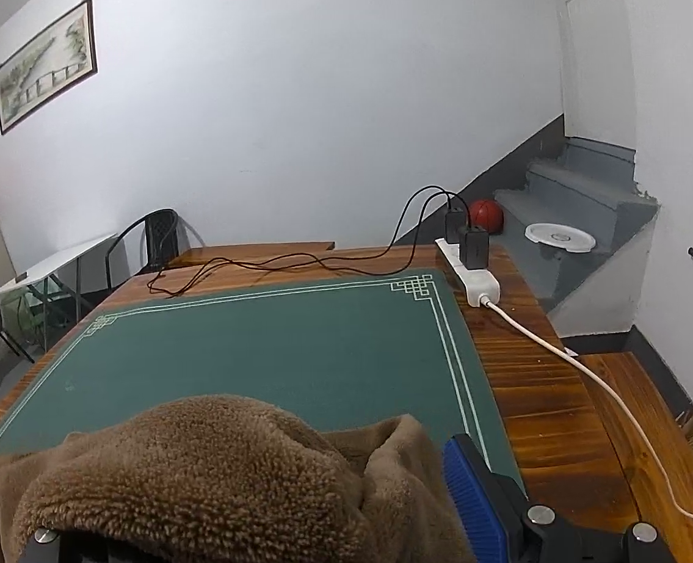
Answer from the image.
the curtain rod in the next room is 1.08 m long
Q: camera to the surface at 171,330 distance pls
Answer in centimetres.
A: The surface at 171,330 sits about 62.9 centimetres away.
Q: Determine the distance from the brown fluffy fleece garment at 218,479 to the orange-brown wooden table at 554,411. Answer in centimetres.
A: Around 38.7 centimetres.
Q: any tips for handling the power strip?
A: keep it dry and don't yank the cord
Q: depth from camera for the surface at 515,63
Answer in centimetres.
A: It's about 173.2 centimetres away.
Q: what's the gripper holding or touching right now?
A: some fuzzy brown fabric
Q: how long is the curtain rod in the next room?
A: 1.08 m
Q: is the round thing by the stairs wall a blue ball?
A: no, it's red
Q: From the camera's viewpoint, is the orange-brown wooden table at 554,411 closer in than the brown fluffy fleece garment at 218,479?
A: No
